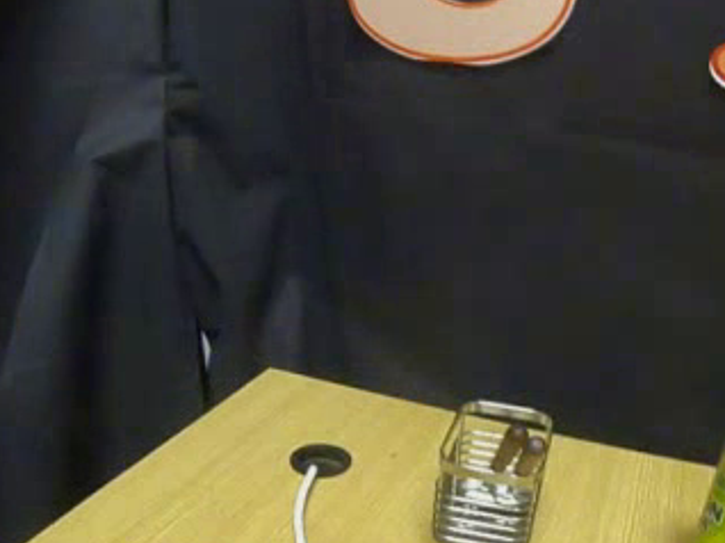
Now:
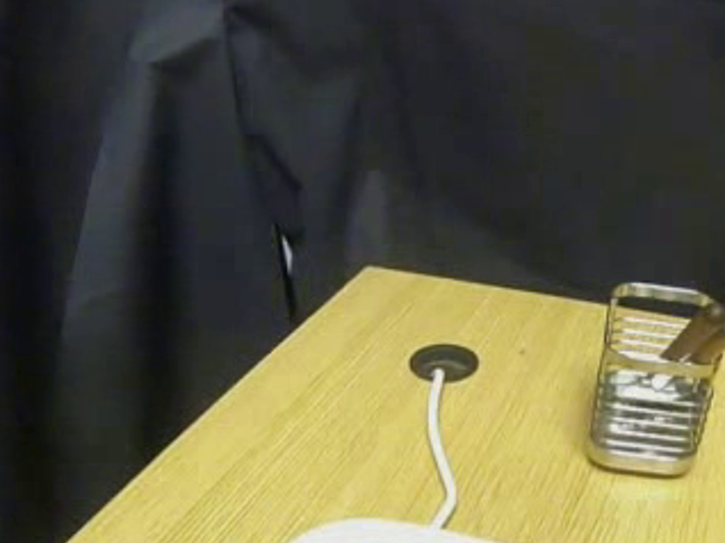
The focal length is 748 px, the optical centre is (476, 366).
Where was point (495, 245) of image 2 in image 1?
[391, 351]
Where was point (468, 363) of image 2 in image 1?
[341, 462]
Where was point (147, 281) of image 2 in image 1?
[72, 360]
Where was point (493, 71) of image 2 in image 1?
[399, 191]
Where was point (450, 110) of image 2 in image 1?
[358, 224]
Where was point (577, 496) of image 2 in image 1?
out of view
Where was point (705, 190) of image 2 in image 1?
[579, 311]
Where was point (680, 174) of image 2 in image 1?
[558, 295]
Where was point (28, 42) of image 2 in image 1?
out of view
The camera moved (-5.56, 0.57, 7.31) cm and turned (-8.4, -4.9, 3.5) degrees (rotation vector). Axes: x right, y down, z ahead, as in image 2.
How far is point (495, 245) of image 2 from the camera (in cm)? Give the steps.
Match in image 1: (391, 351)
Lens distortion: too large to triangulate
Depth ≈ 85.7 cm
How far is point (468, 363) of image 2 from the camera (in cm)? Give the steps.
Match in image 1: (341, 462)
Lens distortion: too large to triangulate
Depth ≈ 58.0 cm
